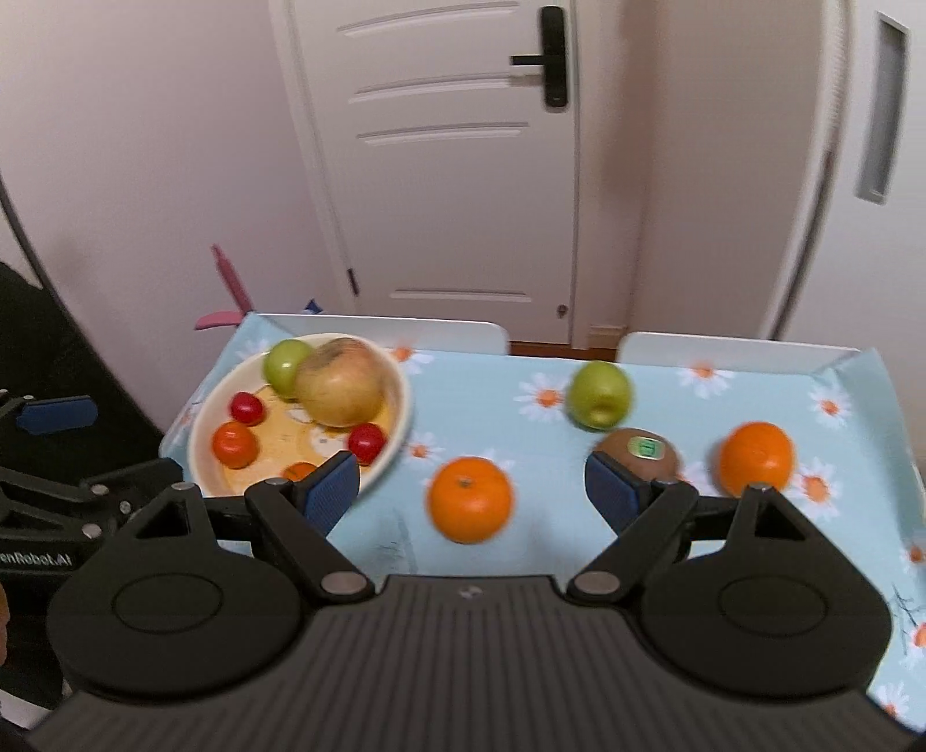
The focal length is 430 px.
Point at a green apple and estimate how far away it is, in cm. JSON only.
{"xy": [599, 394], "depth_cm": 30.7}
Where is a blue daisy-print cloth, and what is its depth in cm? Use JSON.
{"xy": [723, 405], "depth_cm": 33.3}
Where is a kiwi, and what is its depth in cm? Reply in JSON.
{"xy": [636, 454], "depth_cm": 27.1}
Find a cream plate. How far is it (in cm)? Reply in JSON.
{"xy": [199, 445], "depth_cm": 31.4}
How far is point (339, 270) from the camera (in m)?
1.456
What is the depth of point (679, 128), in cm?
68.4
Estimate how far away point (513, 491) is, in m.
0.275
